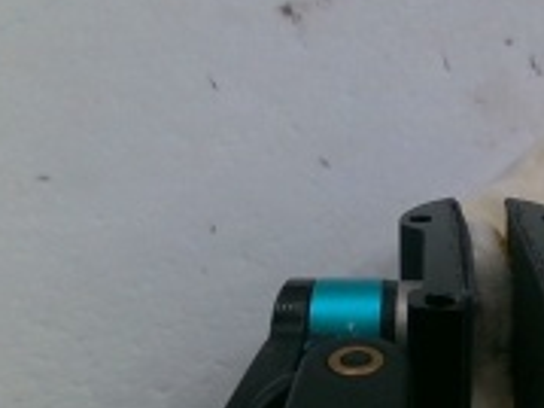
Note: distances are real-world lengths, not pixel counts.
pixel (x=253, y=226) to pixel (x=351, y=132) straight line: 1 inch
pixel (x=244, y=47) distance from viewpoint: 6 inches
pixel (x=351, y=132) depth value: 6 inches
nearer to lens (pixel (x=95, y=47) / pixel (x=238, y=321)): pixel (x=238, y=321)
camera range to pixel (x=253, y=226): 5 inches
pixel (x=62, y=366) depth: 5 inches
